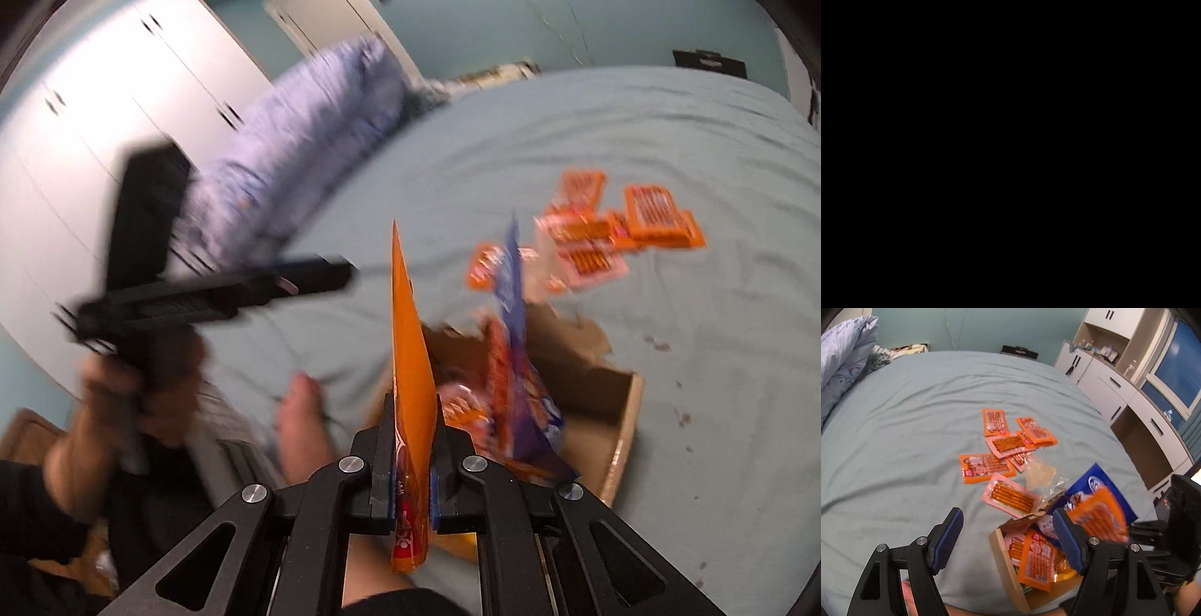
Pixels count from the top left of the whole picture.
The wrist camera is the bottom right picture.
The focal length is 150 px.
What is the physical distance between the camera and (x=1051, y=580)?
0.18 meters

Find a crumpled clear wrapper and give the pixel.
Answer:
[1040,474]

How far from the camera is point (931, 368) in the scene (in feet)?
1.75

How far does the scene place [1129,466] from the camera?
1.591 feet

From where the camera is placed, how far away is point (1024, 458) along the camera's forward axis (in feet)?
1.16

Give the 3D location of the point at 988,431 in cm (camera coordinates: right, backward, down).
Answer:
(-5.5, -36.9, -7.6)

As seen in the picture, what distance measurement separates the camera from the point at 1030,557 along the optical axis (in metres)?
0.20

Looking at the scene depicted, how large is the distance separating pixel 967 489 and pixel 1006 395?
1.202 ft

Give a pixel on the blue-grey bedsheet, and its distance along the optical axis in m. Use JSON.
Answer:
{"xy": [898, 424], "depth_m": 0.310}

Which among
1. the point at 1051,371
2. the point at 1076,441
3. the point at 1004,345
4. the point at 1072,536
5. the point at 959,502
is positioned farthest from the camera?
the point at 1004,345

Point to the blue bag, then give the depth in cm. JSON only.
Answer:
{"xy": [1105, 483], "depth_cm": 15.7}

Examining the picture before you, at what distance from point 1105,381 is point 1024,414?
117.7cm

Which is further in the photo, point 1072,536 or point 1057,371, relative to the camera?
point 1057,371

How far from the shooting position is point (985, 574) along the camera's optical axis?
193 mm

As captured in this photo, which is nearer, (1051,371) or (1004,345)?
(1051,371)

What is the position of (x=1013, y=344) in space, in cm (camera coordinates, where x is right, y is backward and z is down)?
(4.0, -147.6, -145.5)

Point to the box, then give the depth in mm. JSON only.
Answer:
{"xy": [1007, 567], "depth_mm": 160}

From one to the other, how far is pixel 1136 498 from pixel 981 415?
0.58 metres

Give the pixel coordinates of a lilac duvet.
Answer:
(842, 362)

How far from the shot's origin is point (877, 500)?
196 mm

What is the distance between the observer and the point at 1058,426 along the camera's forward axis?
0.47 meters

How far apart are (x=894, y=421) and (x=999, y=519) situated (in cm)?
36.0
